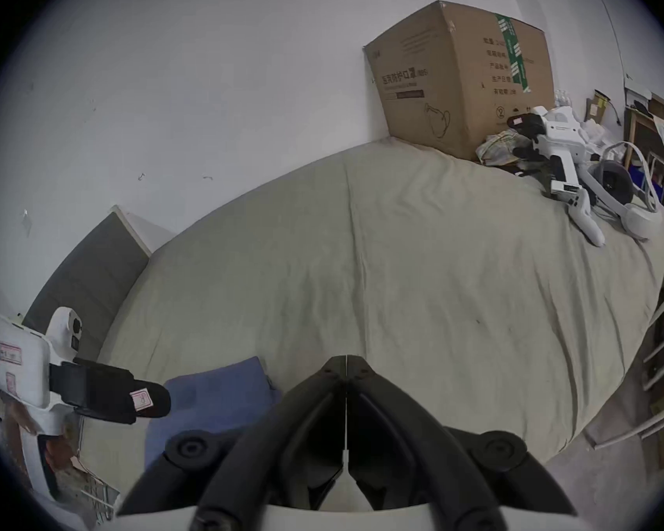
### camera to the spot at pixel (471, 375) distance pls
about 174 millimeters

### which of the spot at pixel (418, 355) and the spot at pixel (316, 91) does the camera see from farther away
the spot at pixel (316, 91)

### Distance between the spot at pixel (316, 113) and the spot at pixel (338, 142) please
about 179 millimeters

### Please tell me whether the spot at pixel (316, 113) or the spot at pixel (263, 379) is farther from the camera.
the spot at pixel (316, 113)

### Please tell me the depth of the spot at pixel (338, 142) as seen from the camera.
about 976 millimeters

